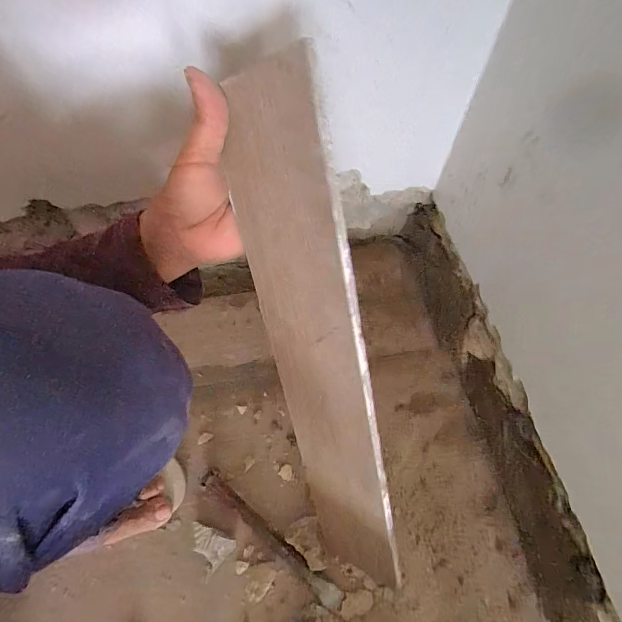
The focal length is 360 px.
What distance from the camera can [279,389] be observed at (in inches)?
20.37

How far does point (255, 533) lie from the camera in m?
0.424

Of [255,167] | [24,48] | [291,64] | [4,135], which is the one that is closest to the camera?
[291,64]

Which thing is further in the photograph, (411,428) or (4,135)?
(411,428)

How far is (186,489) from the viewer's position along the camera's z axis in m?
0.450

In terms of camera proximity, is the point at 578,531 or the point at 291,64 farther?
the point at 578,531

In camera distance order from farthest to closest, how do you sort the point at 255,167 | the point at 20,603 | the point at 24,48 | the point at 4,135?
1. the point at 20,603
2. the point at 4,135
3. the point at 24,48
4. the point at 255,167

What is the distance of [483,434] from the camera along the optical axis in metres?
0.485

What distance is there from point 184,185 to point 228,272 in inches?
14.58

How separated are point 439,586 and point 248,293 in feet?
1.496

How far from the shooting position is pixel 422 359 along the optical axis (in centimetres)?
53.9

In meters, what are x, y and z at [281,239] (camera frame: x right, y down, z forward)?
(-0.022, -0.053, 0.267)

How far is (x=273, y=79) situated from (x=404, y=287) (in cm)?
43.3

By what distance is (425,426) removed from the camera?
49.6 cm

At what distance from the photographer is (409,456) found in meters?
0.478

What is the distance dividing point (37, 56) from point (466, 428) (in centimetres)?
59.7

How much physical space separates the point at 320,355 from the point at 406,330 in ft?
1.009

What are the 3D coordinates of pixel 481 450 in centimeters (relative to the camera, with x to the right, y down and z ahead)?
(22.7, 18.6, 47.7)

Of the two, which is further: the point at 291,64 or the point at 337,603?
the point at 337,603

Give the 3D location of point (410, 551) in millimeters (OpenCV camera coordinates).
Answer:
(117, 284, 423)

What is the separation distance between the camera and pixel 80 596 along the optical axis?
0.400 meters

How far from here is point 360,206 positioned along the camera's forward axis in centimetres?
53.5

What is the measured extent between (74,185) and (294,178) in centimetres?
27.9
